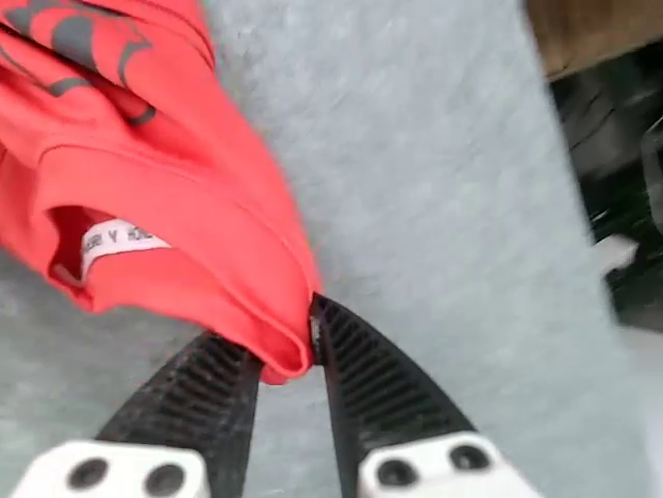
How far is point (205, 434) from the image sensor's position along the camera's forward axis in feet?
0.277

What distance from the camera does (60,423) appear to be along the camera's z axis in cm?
24.7

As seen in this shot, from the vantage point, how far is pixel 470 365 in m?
0.346

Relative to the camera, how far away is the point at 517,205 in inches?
14.18

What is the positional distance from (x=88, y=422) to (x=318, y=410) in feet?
0.432

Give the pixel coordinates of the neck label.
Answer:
[115,240]

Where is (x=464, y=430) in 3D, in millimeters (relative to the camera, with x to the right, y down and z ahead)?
(25, 33, 85)

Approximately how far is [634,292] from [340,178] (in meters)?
0.881

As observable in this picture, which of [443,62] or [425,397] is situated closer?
[425,397]

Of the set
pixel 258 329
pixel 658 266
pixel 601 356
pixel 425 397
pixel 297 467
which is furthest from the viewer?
pixel 658 266

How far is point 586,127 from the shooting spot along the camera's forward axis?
102.6cm

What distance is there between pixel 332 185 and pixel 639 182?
103.9 centimetres

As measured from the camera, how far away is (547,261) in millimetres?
371

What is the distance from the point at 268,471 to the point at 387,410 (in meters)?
0.230

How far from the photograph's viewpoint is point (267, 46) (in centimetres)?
29.0

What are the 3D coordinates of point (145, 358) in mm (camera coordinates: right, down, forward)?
(-100, 64, 262)

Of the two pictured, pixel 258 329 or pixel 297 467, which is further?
pixel 297 467

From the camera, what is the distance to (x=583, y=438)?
387mm
